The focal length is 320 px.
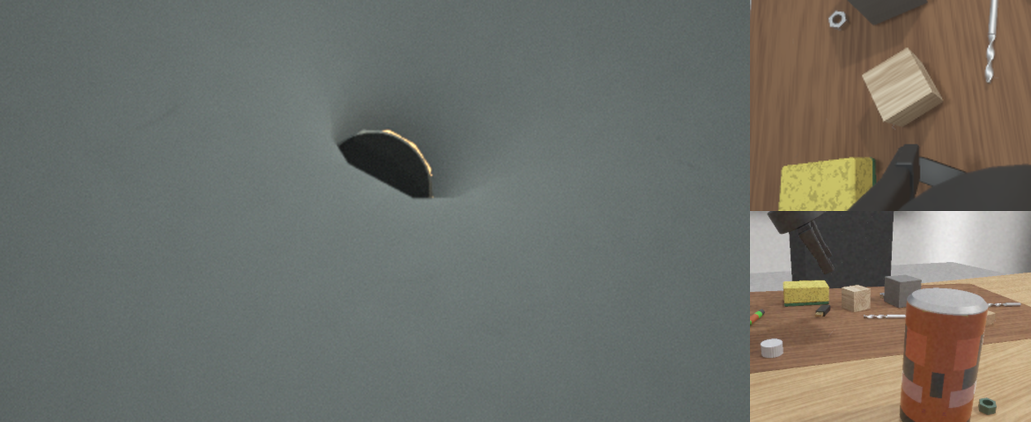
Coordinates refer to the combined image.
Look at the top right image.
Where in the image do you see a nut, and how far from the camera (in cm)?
(837,18), 31.7 cm

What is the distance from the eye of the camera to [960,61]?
0.879ft

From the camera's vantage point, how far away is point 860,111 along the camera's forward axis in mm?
294

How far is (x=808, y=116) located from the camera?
31.1 centimetres

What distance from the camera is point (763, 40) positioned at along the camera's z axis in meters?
0.35

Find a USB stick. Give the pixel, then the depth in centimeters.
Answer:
(936, 171), 25.1 centimeters

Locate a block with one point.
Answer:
(902, 89)

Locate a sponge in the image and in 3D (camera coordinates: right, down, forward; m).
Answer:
[813, 210], at (-0.049, 0.069, 0.249)

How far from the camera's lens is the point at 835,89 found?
30.7 centimetres

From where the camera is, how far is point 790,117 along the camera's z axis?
0.32 m
